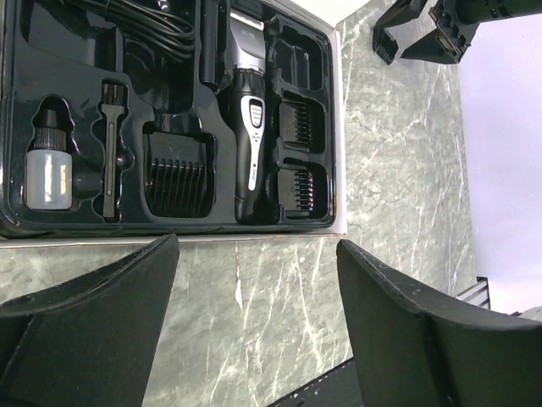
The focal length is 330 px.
**In the camera image, with column numbers increasing rightward, does the small bottle at column 47, row 174 have a smaller or larger column number than the gripper?**
smaller

**Turned a quarter turn counterclockwise, would the hair clipper at column 250, row 127 sit above the brush at column 111, row 162 in the picture?**
yes

**With two side-by-side cameras at this spot, which would have the bigger pixel offset between views: the small bottle at column 47, row 174 or the hair clipper at column 250, row 127?**
the small bottle

**Counting pixel columns from the left edge, does the small bottle at column 47, row 174 come before the middle column?**
yes

**Counting the brush at column 111, row 162 and the hair clipper at column 250, row 127, how many lie further right in the image than the hair clipper at column 250, row 127: one or none?**
none

